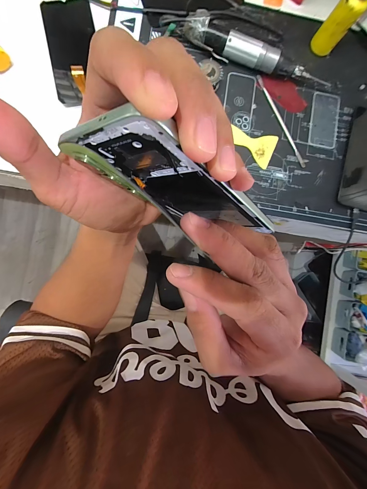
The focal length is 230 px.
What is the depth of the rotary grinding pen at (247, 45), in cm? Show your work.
Opposite edges: (189, 14), (329, 87)
Physical size across the line of sight ≈ 23.5 cm
Size in pixels = √((329 − 189)² + (87 − 14)²) = 158 px
Distance from the camera = focal length × physical size ÷ size in pixels = 230 × 23.5 ÷ 158 = 34.2 cm
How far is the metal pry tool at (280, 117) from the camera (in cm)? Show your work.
Opposite edges: (256, 76), (305, 167)
Physical size across the line of sight ≈ 16.1 cm
Size in pixels = √((305 − 256)² + (167 − 76)²) = 103 px
Distance from the camera = focal length × physical size ÷ size in pixels = 230 × 16.1 ÷ 103 = 36.0 cm
